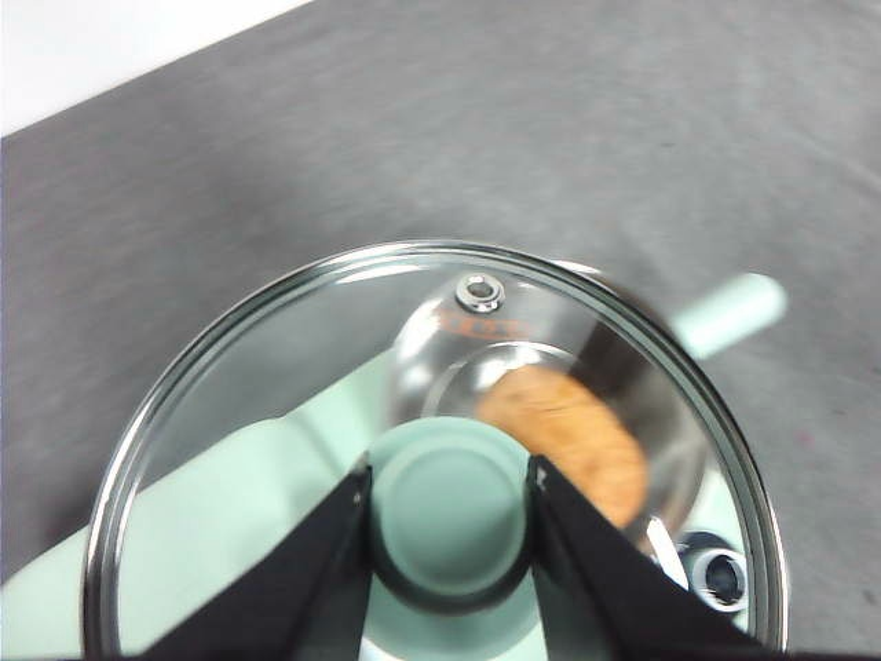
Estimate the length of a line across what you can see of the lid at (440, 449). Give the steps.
Actual size ≈ 15.1 cm
Endpoints: (119, 449), (746, 449)
Size in pixels = 746 - 119 = 627 px
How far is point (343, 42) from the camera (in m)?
0.53
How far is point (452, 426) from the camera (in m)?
0.12
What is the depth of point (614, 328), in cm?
16.8
